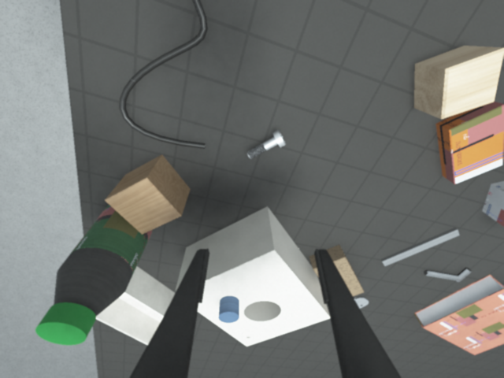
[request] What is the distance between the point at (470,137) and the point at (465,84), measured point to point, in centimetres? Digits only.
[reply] 6.6
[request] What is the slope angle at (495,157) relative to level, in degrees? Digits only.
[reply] 0
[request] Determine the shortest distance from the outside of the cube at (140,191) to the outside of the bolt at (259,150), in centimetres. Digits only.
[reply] 7.3
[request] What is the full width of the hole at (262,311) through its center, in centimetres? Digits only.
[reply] 4.3
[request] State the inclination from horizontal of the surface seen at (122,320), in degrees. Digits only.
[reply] 90
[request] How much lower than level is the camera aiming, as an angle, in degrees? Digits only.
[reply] 57
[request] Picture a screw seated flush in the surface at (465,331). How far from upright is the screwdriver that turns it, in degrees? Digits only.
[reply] 0
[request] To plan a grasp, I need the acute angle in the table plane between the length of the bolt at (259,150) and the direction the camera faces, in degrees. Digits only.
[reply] 63
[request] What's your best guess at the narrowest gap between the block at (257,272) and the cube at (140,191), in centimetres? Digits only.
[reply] 6.5
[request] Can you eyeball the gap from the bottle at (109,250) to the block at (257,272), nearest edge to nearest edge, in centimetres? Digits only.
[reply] 5.0
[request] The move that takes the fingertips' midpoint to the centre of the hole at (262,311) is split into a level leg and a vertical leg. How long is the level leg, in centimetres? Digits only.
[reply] 15.8
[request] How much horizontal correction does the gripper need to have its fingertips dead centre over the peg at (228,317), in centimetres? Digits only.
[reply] 13.8
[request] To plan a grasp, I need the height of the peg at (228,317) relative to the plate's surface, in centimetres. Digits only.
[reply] 1.7
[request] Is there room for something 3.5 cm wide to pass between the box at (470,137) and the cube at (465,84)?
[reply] No.
